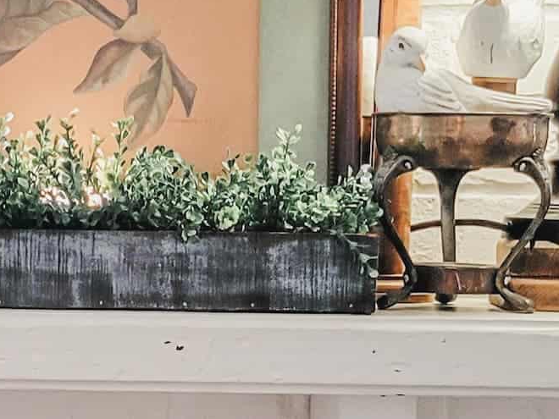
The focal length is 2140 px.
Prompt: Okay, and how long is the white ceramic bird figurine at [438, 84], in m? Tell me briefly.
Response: I'd put the white ceramic bird figurine at [438, 84] at 0.15 m.

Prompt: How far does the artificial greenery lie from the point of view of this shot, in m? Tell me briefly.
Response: 1.75 m, roughly.

